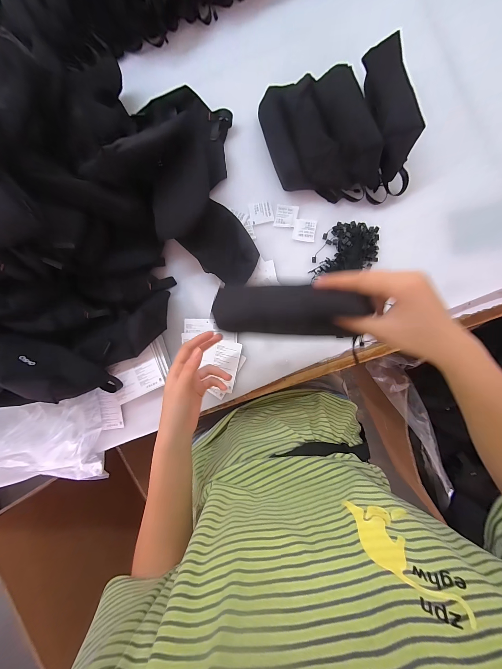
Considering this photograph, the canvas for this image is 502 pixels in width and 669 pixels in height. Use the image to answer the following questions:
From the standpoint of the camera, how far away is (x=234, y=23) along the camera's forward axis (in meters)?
0.46

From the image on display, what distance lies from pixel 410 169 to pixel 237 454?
548 mm

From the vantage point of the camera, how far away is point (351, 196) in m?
0.42

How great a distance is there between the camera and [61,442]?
1.341 feet

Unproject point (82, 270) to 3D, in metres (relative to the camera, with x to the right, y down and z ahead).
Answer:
(-0.274, -0.104, 0.394)

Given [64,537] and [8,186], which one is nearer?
[8,186]

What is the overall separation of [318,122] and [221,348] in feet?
1.29

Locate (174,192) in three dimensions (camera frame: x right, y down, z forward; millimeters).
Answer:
(-123, -228, 389)

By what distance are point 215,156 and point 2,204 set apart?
1.027 ft

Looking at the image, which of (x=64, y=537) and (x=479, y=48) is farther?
(x=64, y=537)

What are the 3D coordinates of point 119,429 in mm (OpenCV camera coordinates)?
(-251, 181, 463)

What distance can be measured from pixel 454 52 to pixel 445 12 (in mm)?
65

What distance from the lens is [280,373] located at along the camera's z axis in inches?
16.60

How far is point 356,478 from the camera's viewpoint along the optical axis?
0.898 feet

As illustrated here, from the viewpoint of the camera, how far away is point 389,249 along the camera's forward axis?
1.352 ft

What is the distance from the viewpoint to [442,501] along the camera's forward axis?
58.7cm

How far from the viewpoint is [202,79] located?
18.41 inches

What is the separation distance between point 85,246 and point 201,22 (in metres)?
0.50

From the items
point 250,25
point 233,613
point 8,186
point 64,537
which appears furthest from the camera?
point 64,537

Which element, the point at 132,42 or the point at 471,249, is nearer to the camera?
the point at 471,249

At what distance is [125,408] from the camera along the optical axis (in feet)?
1.50

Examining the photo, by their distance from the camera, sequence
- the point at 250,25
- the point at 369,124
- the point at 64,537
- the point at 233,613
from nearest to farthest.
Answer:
1. the point at 233,613
2. the point at 369,124
3. the point at 250,25
4. the point at 64,537

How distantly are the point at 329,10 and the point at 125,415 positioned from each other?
2.733 feet
